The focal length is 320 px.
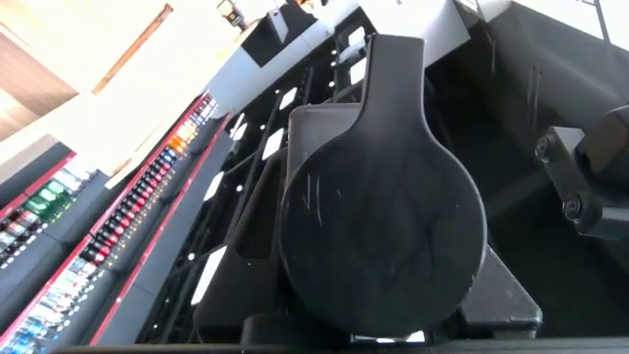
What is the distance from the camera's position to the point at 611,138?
0.219 meters

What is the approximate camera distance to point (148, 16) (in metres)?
0.666

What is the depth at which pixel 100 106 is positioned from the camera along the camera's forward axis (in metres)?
0.823
